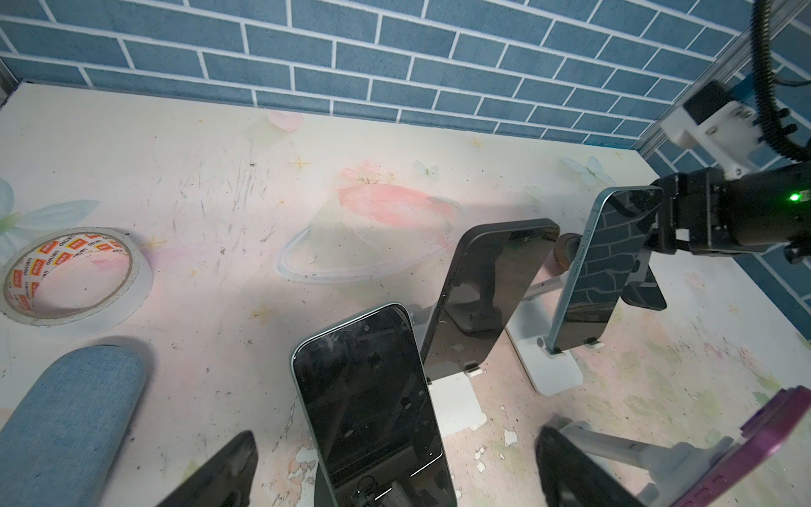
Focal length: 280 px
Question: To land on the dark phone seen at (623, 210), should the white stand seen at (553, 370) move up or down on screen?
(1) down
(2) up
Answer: 2

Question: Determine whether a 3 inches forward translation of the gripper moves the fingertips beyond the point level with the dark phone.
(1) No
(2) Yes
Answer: 1

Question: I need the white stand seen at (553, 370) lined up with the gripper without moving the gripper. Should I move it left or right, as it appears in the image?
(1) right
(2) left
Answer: 2

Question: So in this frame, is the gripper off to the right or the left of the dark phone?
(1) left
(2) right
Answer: 1

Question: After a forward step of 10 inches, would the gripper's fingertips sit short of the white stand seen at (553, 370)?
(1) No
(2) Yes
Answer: 1

